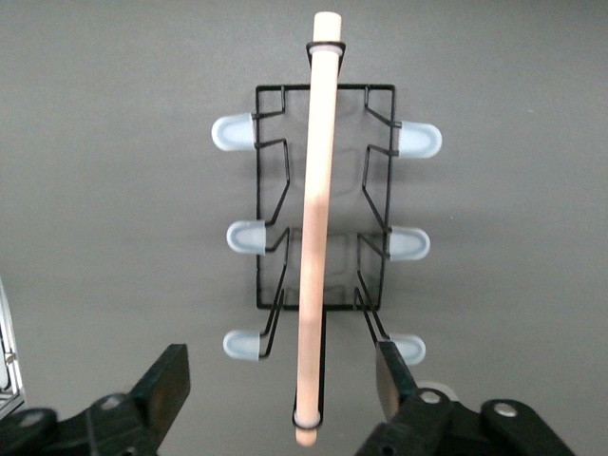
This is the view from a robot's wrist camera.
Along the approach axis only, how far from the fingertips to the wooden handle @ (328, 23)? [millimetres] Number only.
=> 29
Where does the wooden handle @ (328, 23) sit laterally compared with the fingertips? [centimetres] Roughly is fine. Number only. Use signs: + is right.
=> +2
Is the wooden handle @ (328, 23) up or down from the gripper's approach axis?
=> up
